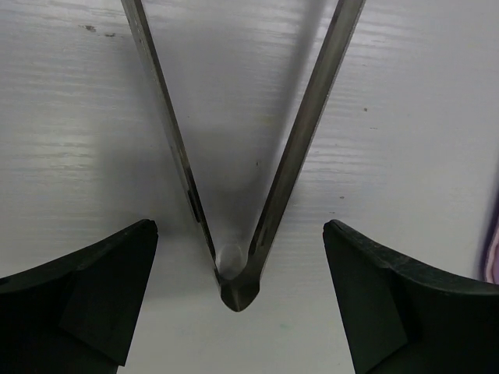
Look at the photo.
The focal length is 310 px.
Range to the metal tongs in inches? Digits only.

6.9

